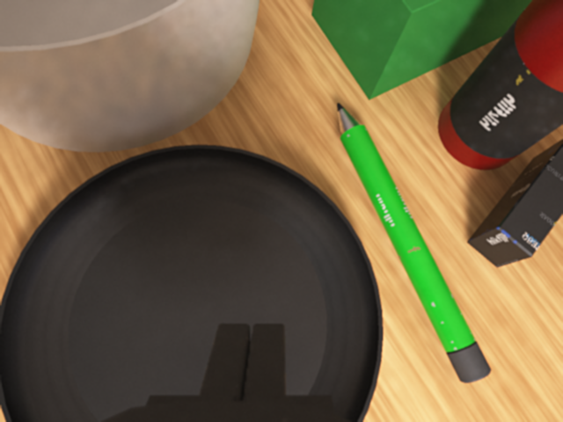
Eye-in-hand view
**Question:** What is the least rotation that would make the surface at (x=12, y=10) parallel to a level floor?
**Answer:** about 0 degrees

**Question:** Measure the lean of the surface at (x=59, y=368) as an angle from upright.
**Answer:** about 69 degrees

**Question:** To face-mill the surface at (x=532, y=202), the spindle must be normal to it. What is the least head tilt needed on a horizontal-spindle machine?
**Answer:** about 90 degrees

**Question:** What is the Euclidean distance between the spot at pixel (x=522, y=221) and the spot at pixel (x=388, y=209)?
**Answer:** about 5.7 centimetres

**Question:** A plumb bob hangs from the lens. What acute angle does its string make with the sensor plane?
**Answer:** about 72 degrees

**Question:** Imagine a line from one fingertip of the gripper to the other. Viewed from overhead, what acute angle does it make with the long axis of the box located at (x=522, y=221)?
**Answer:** about 48 degrees

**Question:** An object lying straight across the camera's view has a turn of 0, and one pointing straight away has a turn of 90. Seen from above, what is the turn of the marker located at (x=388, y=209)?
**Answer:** about 67 degrees

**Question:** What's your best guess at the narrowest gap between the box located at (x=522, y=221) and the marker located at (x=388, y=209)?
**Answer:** about 2.3 centimetres

